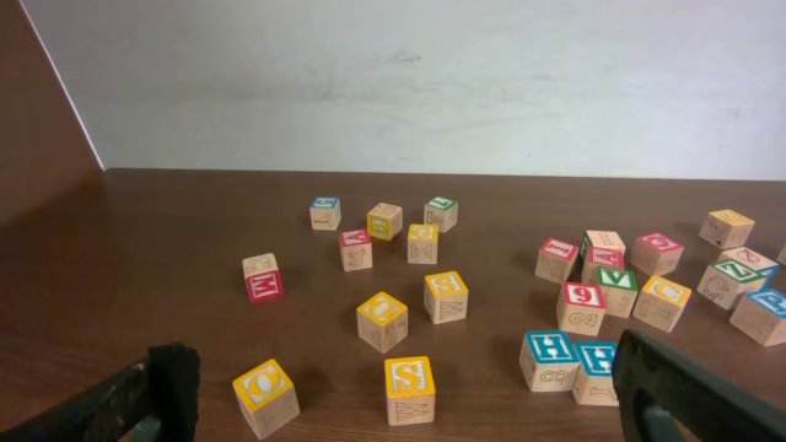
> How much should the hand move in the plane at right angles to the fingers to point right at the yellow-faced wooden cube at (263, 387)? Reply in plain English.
0.084 meters left and 0.138 meters down should do it.
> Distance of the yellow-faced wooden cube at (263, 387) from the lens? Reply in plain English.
0.258 meters or so.
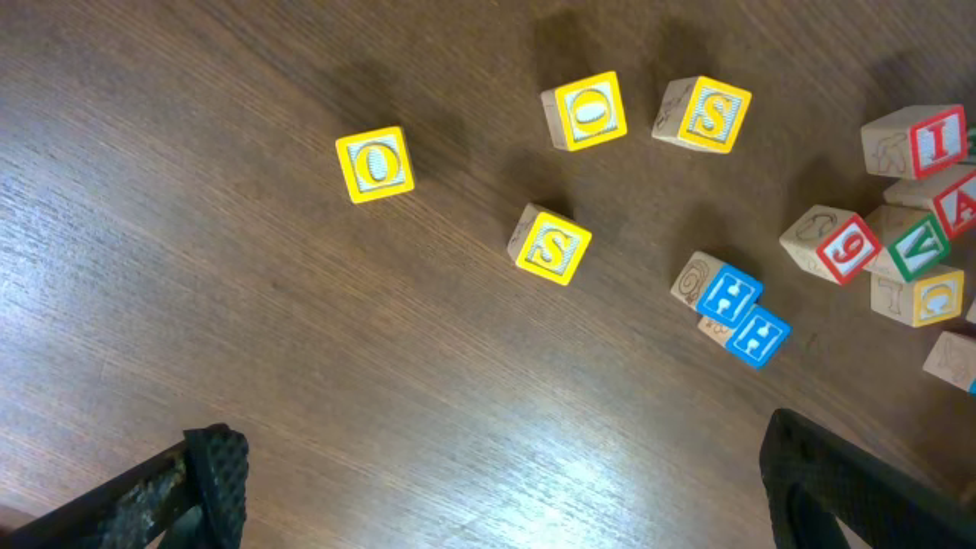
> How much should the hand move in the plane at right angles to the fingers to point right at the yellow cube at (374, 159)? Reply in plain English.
0.052 meters left and 0.020 meters up should do it.
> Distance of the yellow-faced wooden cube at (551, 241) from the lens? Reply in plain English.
0.250 meters or so.
